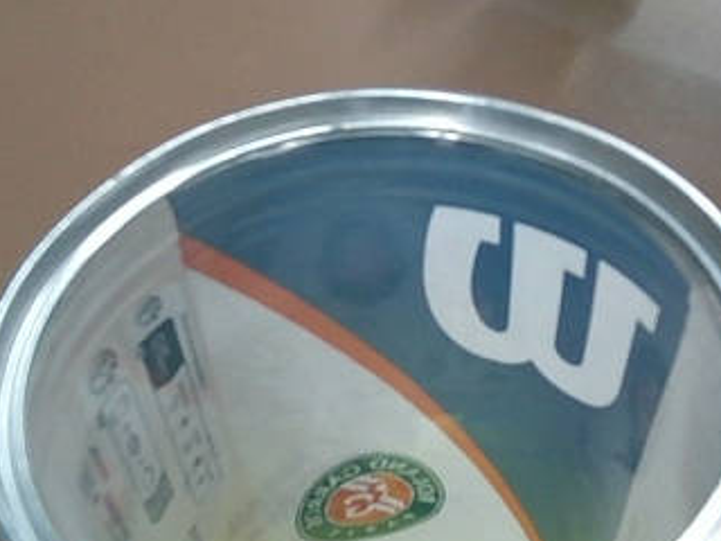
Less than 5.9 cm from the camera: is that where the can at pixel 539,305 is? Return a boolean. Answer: False
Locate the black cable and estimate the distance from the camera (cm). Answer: Not in view.
